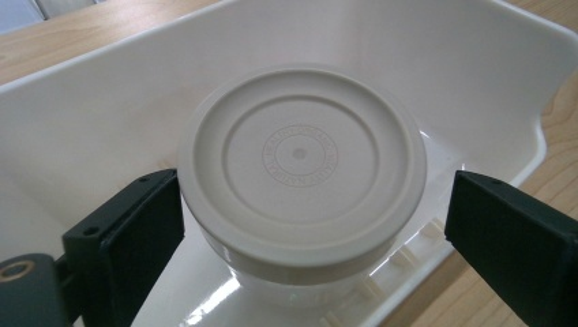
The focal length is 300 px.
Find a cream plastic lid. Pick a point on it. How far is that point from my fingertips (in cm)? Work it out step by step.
Where the fingertips would meet: at (314, 183), depth ≈ 11.4 cm
Cream plastic lid: at (301, 153), depth ≈ 9.8 cm
Ahead = object depth - fingertip depth = 9.8 - 11.4 = -1.6 cm
Right of the fingertips ≈ -0.5 cm
Down from the fingertips ≈ -1.1 cm
Distance = √(ahead² + right² + down²) = √((-1.6)² + (-0.5)² + (-1.1)²) = 2.0 cm
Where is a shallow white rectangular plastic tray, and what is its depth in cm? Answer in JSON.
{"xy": [475, 61], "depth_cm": 16.0}
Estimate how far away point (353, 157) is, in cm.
9.6
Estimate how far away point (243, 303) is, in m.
0.153
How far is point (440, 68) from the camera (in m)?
0.178
